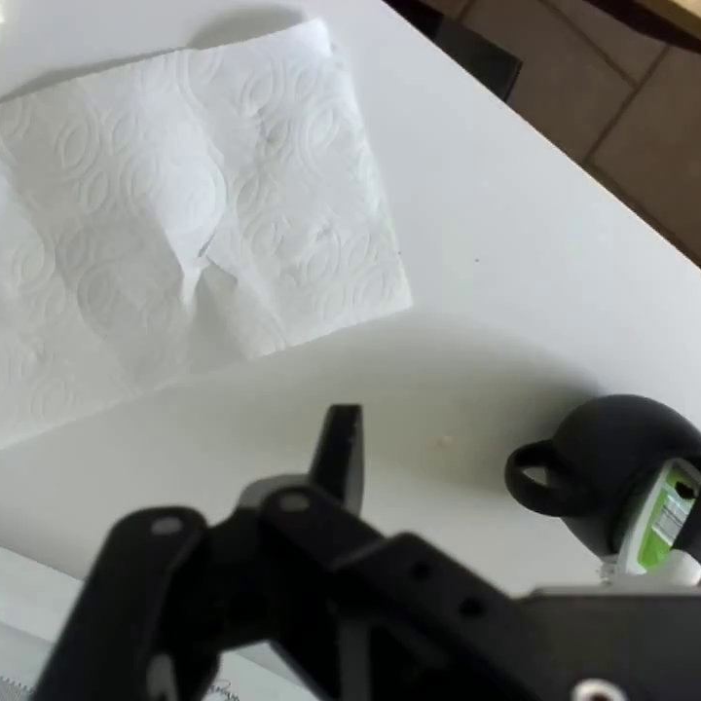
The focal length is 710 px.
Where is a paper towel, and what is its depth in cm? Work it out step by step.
Location: (120, 244)
Edges: (72, 77), (176, 380)
Size in pixels = √((176 − 72)² + (380 − 77)²) = 320 px
Physical size ≈ 17.8 cm
Depth = focal length × physical size ÷ size in pixels = 710 × 17.8 ÷ 320 = 39.5 cm
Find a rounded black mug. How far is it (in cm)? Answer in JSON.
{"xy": [616, 434], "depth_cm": 43.5}
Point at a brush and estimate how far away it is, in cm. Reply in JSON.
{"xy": [659, 525], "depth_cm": 41.0}
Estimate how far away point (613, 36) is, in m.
1.16
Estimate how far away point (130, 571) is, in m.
0.10
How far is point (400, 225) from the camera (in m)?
0.45
